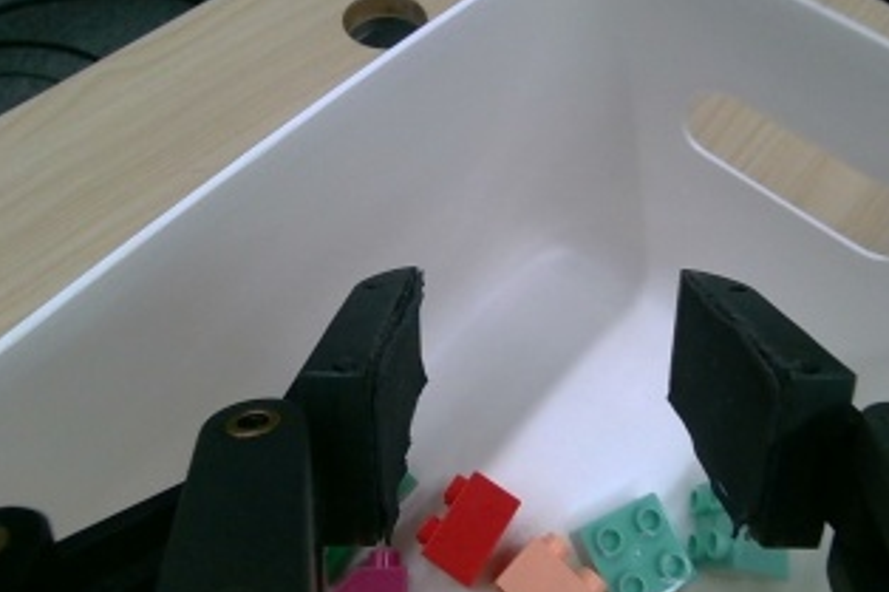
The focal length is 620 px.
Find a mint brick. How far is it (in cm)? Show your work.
Pixel: (632, 553)
Edges: (602, 575), (676, 533)
Size in the image = sqrt((676 - 602)^2 + (575 - 533)^2) = 85 px
True size: about 3.0 cm
Distance = focal length * true size / size in the image = 620 * 3.0 / 85 = 21.9 cm
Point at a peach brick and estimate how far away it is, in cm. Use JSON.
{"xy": [550, 582], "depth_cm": 19.3}
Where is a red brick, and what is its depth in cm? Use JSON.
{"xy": [468, 528], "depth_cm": 20.0}
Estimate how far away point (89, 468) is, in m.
0.135
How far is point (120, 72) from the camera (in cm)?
32.7
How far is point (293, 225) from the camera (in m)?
0.148
